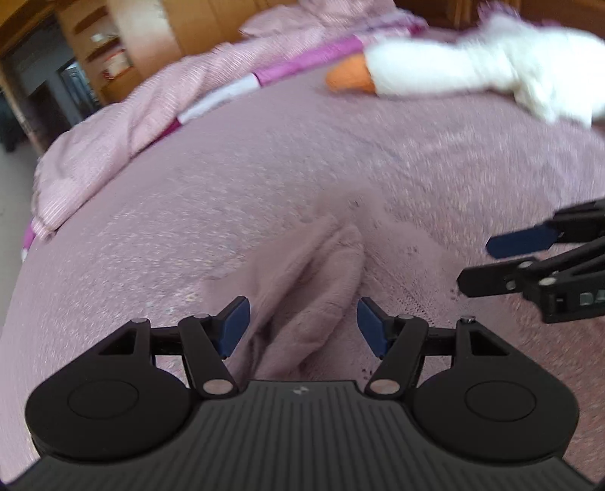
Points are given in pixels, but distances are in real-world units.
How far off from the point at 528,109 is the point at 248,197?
0.558 metres

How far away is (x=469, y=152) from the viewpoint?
1.096 feet

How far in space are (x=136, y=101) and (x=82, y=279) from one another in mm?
599

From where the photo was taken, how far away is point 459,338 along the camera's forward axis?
3.08 inches

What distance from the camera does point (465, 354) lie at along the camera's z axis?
68mm

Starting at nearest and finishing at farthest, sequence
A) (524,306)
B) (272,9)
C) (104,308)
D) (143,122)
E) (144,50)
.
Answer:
(524,306), (104,308), (143,122), (272,9), (144,50)

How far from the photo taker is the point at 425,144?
37.2 cm

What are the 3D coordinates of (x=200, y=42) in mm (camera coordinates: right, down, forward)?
(-869, -1672, 1881)

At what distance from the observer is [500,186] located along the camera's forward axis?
28.0 cm

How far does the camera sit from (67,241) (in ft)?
1.674

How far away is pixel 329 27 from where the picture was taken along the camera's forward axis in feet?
2.916

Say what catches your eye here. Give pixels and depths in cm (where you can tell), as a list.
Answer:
- pink flowered bedspread (151, 226): 42.4 cm
- small mauve-pink fuzzy garment (302, 286)

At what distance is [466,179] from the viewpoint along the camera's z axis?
304mm

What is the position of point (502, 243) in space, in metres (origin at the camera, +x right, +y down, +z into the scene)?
(0.149, 0.004, 0.173)

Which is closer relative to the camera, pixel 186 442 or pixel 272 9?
pixel 186 442

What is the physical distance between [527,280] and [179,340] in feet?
0.513

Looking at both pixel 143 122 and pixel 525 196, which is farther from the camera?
pixel 143 122

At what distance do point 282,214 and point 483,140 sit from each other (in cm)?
32.0
